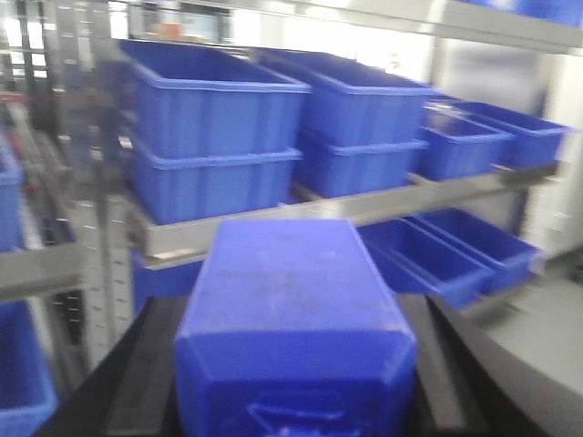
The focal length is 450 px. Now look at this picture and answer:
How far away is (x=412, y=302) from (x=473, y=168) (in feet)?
5.809

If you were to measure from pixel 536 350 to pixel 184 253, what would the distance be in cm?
208.3

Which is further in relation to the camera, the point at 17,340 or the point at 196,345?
the point at 17,340

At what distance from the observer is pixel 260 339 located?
0.253ft

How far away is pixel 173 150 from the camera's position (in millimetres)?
905

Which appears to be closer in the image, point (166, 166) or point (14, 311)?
point (166, 166)

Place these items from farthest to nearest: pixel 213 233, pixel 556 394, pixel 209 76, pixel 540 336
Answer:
pixel 540 336
pixel 209 76
pixel 213 233
pixel 556 394

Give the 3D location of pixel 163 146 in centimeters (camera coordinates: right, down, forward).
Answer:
(-25.5, -11.3, 90.3)

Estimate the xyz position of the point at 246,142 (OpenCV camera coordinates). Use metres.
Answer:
(-0.095, -0.128, 0.958)

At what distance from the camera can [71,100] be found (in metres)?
0.939

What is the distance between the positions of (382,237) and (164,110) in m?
1.644

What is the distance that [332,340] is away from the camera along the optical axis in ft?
0.254

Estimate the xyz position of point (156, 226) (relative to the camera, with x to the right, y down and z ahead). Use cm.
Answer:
(-30.0, 5.3, 100.5)

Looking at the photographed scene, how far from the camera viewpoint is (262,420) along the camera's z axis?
0.244ft

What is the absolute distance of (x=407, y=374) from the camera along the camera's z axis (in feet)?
0.254

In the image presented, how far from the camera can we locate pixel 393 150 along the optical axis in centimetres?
117.1

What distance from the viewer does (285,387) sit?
0.241ft

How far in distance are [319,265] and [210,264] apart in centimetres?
2.4

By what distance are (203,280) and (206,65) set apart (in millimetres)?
1264

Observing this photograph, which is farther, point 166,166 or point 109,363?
point 166,166

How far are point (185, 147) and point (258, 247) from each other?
2.736 ft

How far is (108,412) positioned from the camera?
0.073m

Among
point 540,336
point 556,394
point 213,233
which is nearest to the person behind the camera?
point 556,394
